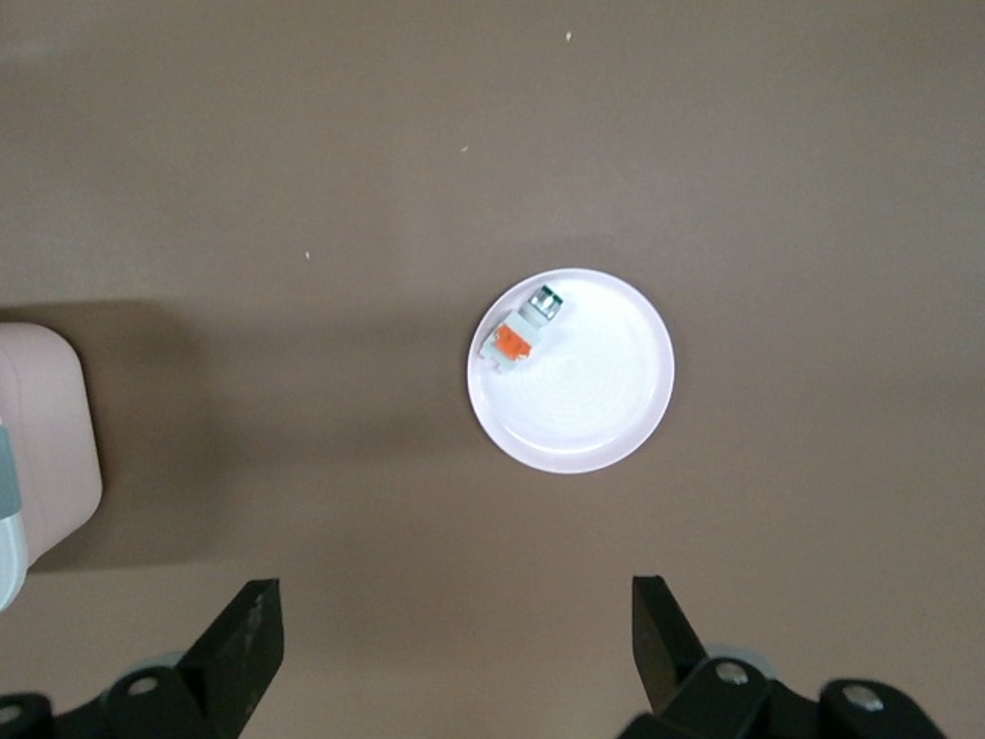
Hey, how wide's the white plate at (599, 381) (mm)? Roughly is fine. 186
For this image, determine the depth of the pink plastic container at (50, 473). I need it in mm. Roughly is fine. 481
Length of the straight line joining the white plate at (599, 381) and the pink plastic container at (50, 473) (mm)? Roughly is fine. 470
